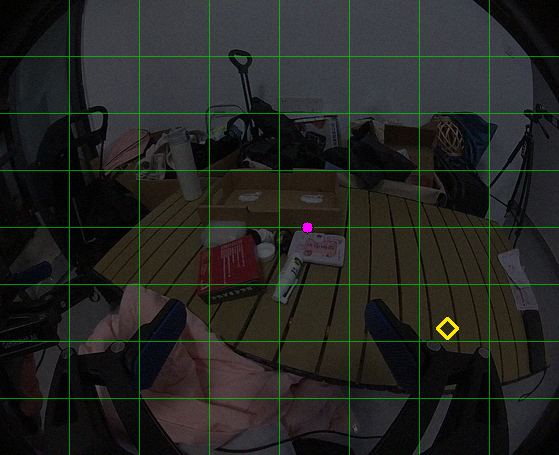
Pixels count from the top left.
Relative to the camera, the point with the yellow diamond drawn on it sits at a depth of 0.249 meters.
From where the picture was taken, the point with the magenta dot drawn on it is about 0.442 meters away.
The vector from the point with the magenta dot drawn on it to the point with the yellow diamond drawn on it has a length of 0.341 meters.
